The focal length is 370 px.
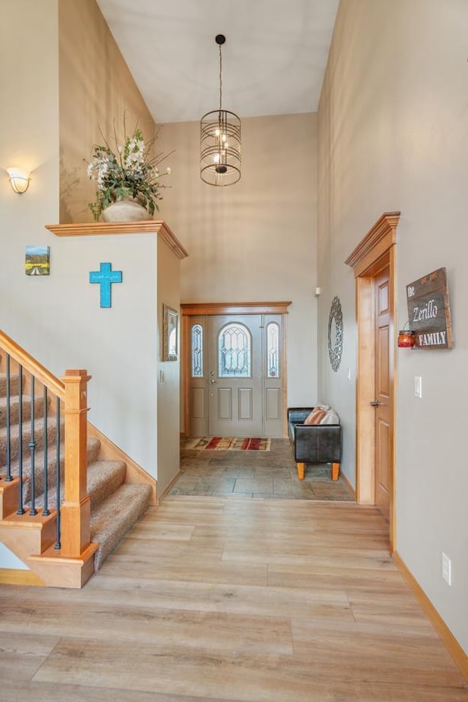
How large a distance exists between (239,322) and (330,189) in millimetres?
2542

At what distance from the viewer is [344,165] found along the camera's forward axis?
162 inches

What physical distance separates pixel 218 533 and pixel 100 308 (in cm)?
220

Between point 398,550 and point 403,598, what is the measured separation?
0.38 m

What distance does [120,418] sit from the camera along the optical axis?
338cm

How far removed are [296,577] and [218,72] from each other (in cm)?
643

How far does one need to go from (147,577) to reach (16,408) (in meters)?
1.69

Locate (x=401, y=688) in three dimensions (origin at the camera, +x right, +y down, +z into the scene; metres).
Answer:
(0.69, 1.39, 1.49)

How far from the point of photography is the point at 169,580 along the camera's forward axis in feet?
7.25

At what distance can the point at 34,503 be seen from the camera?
223cm

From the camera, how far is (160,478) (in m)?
3.45

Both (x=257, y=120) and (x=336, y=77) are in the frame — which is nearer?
(x=336, y=77)

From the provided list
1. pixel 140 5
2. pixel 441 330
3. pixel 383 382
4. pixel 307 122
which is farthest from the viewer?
pixel 307 122

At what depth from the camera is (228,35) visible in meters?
4.89

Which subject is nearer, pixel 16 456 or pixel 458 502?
pixel 458 502

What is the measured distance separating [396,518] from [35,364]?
2534 mm

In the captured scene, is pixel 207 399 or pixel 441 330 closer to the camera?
pixel 441 330

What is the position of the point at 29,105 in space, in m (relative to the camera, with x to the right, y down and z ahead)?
(-2.00, -2.40, 3.64)

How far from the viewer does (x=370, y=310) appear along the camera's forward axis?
3427 millimetres

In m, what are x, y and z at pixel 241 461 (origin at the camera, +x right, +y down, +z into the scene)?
(0.10, 1.45, 4.78)

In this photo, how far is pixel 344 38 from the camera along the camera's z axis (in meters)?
4.17

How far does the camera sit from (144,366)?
11.0 ft

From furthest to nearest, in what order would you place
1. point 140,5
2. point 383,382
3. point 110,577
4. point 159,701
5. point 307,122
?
point 307,122, point 140,5, point 383,382, point 110,577, point 159,701
